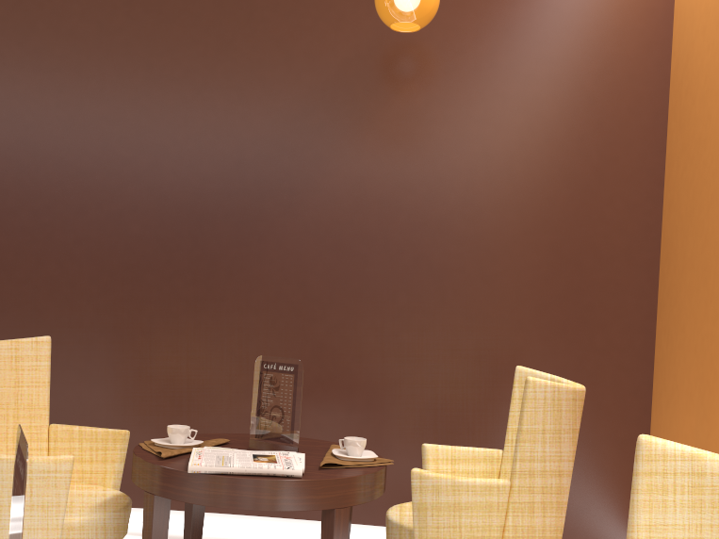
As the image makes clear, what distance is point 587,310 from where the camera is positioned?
425 cm

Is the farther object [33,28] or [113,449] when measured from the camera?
[33,28]

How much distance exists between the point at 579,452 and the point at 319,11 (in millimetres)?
2637

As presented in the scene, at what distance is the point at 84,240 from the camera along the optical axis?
433 cm

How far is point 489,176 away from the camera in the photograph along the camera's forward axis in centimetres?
433

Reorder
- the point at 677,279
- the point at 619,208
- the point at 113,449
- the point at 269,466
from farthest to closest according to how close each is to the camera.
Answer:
1. the point at 619,208
2. the point at 677,279
3. the point at 113,449
4. the point at 269,466

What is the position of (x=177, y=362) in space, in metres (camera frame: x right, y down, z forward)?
(-0.95, 0.48, 4.33)

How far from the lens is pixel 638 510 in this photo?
1.34 meters

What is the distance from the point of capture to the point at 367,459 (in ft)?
9.22

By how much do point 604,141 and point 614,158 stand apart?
0.33 ft

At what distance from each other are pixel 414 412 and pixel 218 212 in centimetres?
146

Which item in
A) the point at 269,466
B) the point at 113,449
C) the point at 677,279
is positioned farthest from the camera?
the point at 677,279

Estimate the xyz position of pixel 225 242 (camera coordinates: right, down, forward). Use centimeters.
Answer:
(-70, -14, 437)

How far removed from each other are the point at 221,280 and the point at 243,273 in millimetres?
119

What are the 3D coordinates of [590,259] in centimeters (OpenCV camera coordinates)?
(117, -5, 426)

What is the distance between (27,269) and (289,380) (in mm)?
2063

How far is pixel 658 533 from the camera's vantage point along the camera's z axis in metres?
1.32

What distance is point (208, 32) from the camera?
442 centimetres

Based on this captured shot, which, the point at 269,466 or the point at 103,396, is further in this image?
the point at 103,396

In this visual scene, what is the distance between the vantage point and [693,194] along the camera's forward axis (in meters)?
3.71

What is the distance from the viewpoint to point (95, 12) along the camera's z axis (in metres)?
4.39

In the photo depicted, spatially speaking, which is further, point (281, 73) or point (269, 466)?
point (281, 73)

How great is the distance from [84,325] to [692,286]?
2945 millimetres
